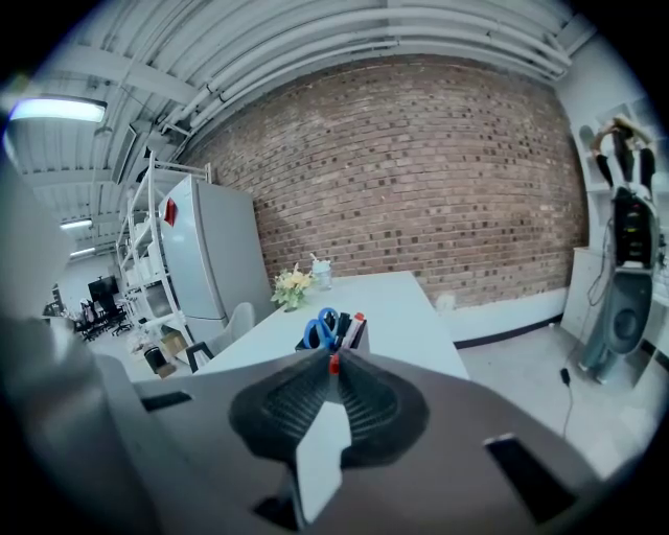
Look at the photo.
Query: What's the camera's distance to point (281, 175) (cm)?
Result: Maybe 110.9 cm.
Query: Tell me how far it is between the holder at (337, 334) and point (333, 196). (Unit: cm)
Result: About 102.7 cm, straight-line.
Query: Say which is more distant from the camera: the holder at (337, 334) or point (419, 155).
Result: My answer is point (419, 155).
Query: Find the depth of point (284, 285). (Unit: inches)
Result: 23.9 in or so.
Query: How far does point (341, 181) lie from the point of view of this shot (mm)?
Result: Depth: 1023 mm.
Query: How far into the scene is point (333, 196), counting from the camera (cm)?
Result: 106.1 cm or so.
